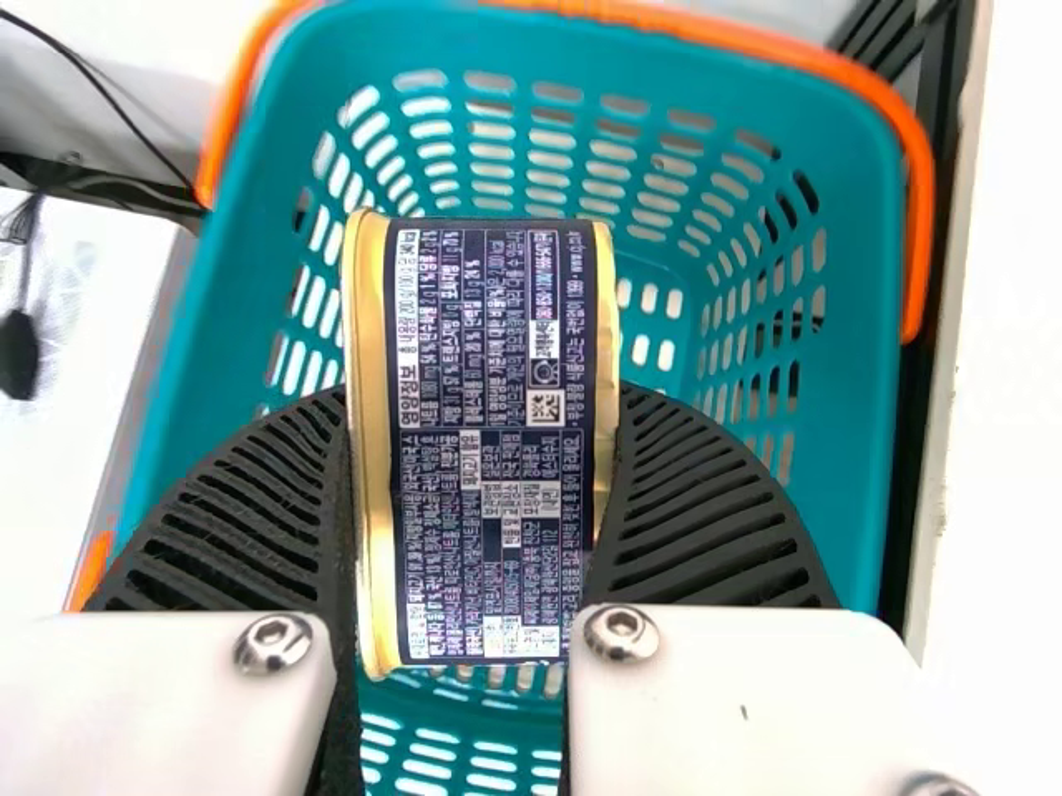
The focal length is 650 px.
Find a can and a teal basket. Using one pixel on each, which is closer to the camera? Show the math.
Can: pixel (482, 324), depth: about 11.5 cm
Teal basket: pixel (747, 183), depth: about 34.2 cm
Depths: 11.5 < 34.2
Closer to the camera: can
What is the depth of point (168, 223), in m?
0.711
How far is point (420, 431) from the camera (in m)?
0.116
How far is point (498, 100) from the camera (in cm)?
33.8
